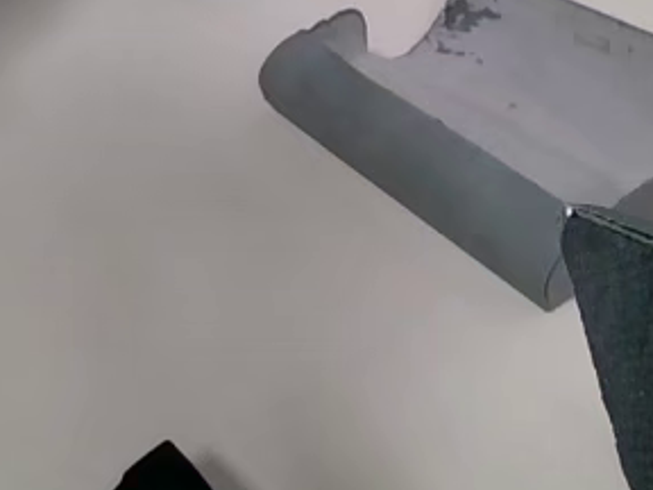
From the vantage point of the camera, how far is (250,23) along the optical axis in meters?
0.428

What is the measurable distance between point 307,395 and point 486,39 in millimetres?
202

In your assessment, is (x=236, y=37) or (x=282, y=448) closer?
(x=282, y=448)

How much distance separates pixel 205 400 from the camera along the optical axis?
250 mm

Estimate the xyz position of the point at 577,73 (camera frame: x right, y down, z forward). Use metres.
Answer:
(0.095, -0.067, 0.363)

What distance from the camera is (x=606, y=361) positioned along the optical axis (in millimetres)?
98

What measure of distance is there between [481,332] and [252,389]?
7.1 cm

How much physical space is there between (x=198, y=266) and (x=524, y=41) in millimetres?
173

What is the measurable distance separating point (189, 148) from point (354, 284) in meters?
0.098

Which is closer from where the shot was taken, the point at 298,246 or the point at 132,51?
the point at 298,246

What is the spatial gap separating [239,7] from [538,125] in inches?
6.42

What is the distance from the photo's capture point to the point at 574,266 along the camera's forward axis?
4.02 inches

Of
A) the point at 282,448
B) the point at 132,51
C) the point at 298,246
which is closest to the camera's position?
the point at 282,448

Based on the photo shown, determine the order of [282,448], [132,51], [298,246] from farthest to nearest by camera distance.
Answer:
[132,51] → [298,246] → [282,448]

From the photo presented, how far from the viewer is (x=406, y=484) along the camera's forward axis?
23.2cm

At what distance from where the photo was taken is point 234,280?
0.291 metres

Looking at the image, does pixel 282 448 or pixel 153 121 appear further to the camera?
pixel 153 121

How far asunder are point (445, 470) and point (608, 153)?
0.535 ft

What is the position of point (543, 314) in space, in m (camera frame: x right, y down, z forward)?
(0.063, 0.020, 0.283)

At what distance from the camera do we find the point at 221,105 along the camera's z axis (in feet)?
1.221

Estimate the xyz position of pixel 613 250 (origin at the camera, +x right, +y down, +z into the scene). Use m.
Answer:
(0.028, 0.000, 0.095)

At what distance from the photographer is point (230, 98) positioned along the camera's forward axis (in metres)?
0.375

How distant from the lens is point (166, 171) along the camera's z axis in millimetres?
335
